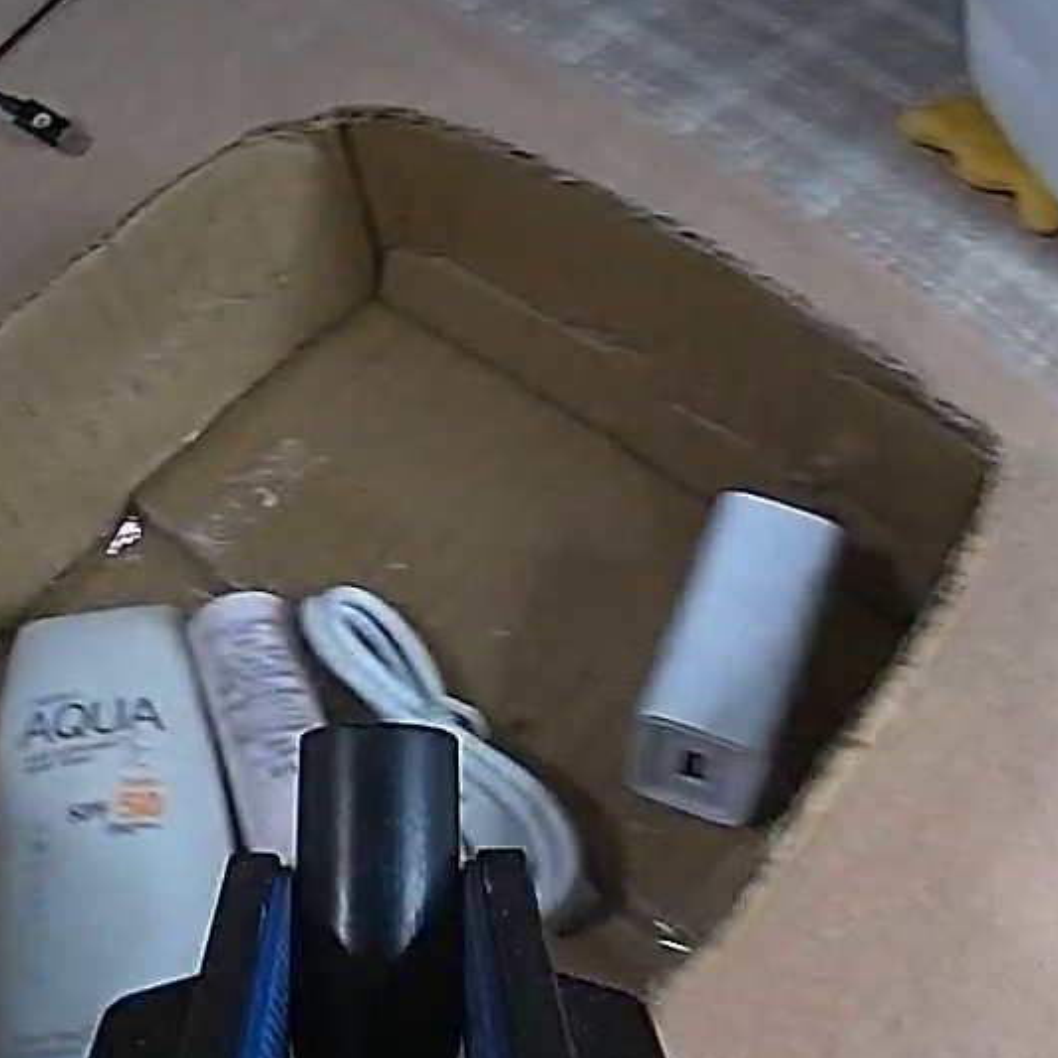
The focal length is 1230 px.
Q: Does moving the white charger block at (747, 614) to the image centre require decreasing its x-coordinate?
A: Yes.
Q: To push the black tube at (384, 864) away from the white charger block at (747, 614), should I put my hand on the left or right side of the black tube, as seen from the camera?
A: Right.
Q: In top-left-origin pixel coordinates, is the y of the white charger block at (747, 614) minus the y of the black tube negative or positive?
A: Negative.
